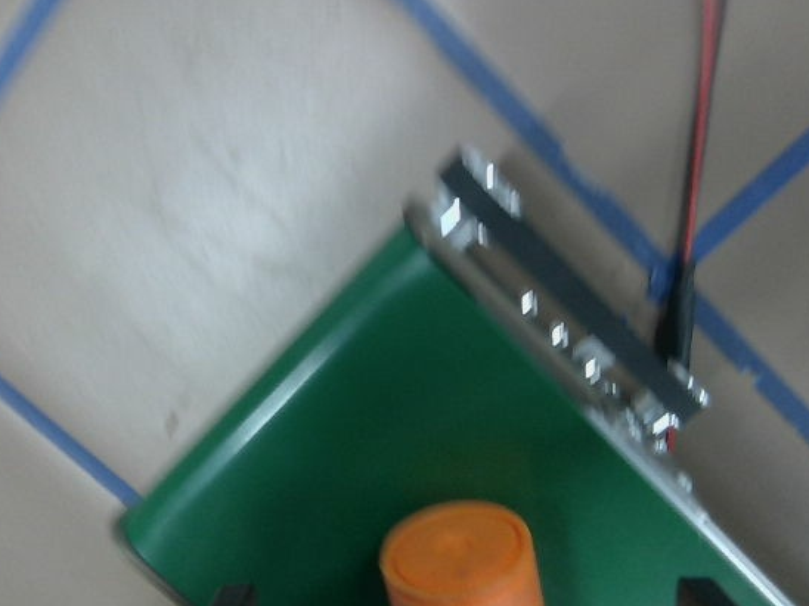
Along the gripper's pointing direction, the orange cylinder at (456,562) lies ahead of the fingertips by 46 millimeters.
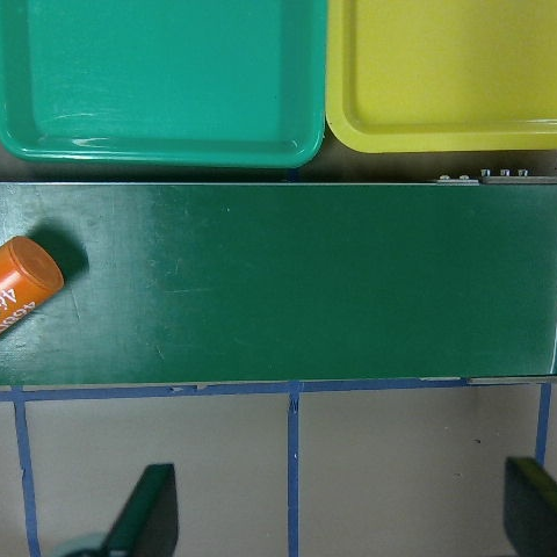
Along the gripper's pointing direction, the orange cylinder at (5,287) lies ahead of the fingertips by 204 millimeters.
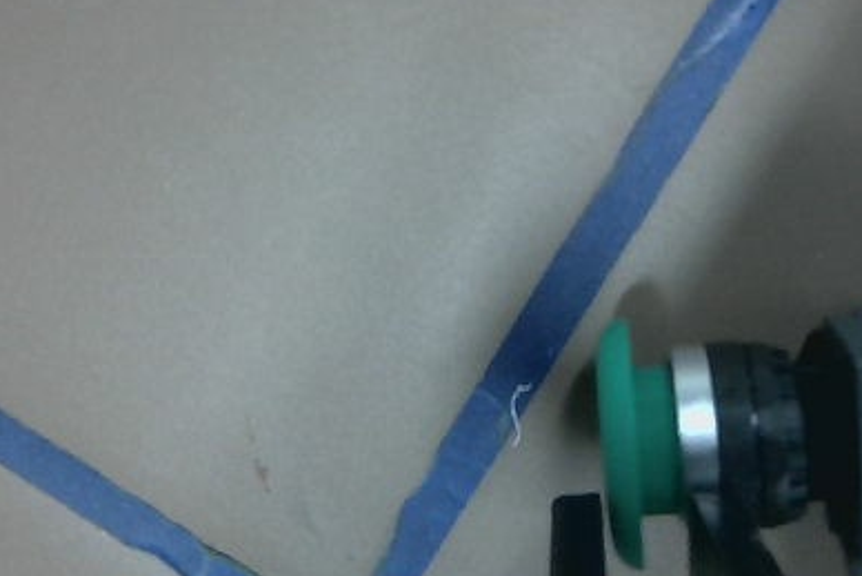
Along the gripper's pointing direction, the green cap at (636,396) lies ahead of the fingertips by 21 millimeters.
